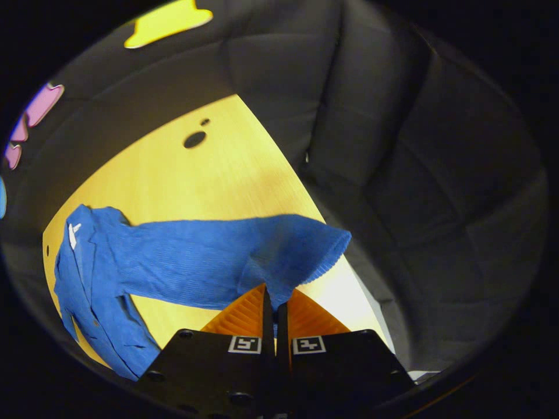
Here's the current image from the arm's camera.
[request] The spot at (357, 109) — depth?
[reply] Approximately 448 mm.
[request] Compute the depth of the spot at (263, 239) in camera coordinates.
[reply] Approximately 234 mm.
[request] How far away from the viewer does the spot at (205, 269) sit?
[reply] Approximately 225 mm.
